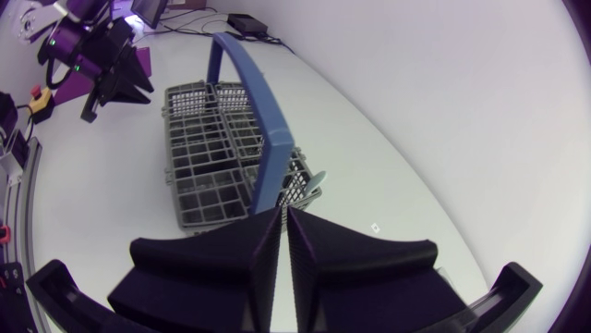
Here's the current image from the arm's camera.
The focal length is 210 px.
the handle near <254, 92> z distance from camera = 0.14 m
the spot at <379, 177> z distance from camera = 0.45 m
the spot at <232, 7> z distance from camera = 1.12 m
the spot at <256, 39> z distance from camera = 0.80 m
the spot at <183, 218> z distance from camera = 0.15 m
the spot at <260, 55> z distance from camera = 0.70 m
